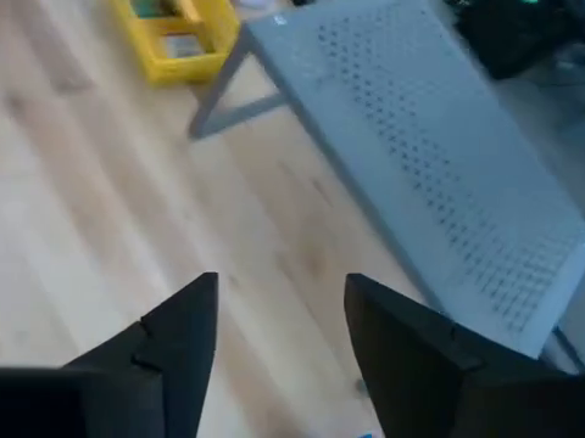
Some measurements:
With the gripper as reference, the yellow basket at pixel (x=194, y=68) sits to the left.
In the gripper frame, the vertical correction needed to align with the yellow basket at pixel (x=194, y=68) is 6.0 cm up.
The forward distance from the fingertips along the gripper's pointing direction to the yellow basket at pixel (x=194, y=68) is 33.8 cm.
